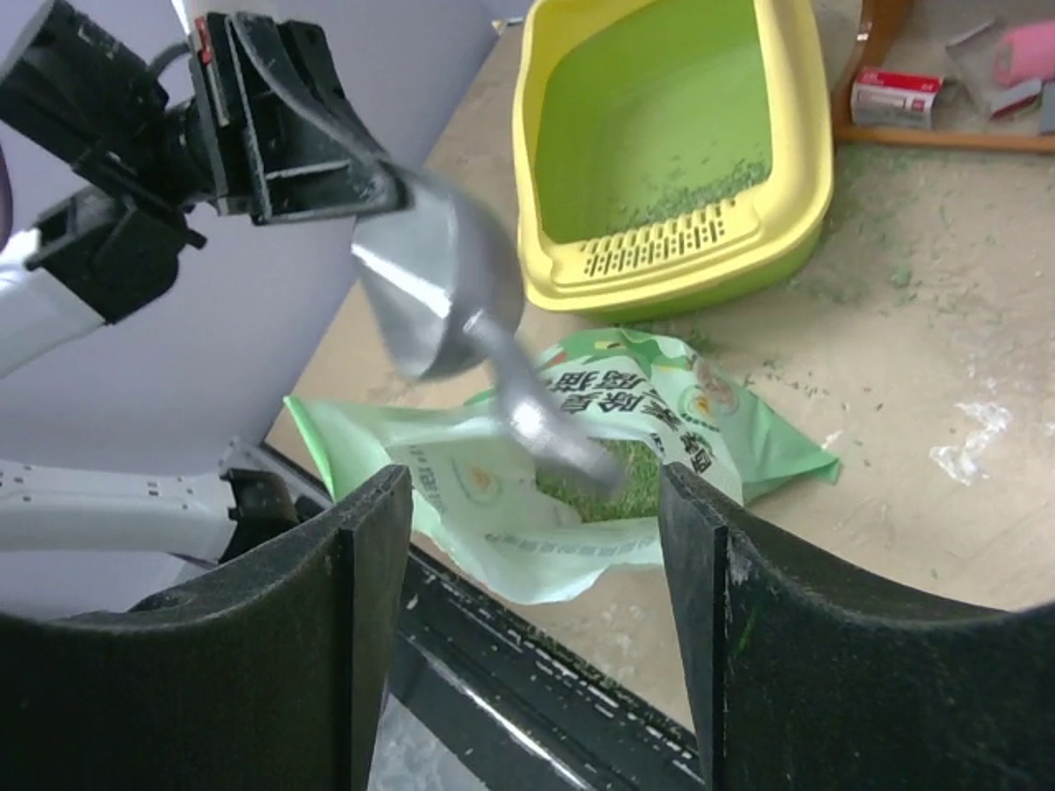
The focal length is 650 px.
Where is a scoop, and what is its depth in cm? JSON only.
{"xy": [437, 264], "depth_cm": 26.5}
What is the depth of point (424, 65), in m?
0.94
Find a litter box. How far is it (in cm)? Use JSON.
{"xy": [671, 122], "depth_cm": 69.4}
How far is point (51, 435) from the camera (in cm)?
72.1
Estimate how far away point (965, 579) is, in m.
0.40
